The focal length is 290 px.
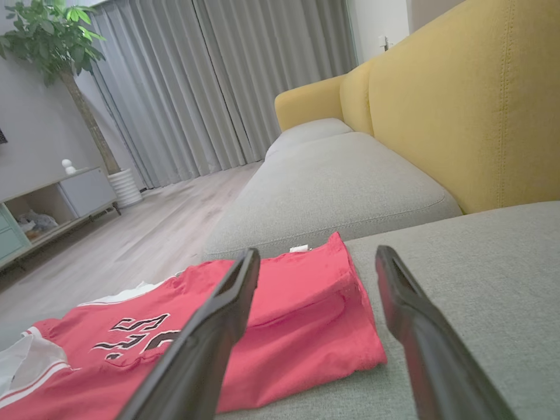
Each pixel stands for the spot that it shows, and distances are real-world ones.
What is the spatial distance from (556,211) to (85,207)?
2942 millimetres

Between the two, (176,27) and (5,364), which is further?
(176,27)

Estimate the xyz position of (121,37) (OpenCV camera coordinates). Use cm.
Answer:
(-170.4, -186.2, 339.4)

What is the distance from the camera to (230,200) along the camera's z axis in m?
2.27

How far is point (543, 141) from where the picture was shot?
0.41m

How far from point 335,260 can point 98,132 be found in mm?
3410

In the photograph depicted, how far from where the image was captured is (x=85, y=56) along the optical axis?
9.102ft

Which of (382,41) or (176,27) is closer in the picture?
(382,41)

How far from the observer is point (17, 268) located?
223.8 centimetres

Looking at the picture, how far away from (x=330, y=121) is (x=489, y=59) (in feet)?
6.12

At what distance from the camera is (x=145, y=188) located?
3935 millimetres

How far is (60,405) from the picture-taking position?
0.742 ft

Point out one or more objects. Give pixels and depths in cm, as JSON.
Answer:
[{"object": "jersey", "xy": [301, 327], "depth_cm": 22.3}]

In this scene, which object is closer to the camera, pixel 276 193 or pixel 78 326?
pixel 78 326

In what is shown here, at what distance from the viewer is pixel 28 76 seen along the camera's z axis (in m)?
2.78

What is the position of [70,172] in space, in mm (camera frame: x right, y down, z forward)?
(-1819, -316, 2717)

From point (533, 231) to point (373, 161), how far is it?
53.9 centimetres

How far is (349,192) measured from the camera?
613 mm
